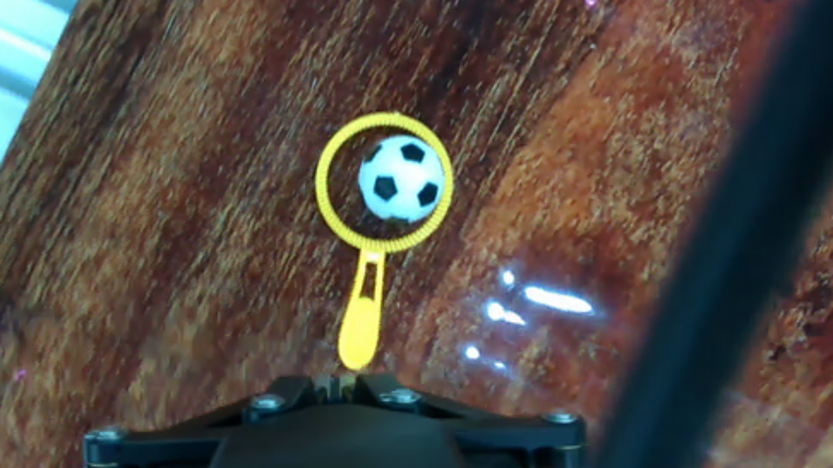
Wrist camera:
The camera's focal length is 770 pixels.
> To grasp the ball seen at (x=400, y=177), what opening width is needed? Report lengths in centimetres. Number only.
3.5
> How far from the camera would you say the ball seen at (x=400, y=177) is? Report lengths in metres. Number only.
0.306
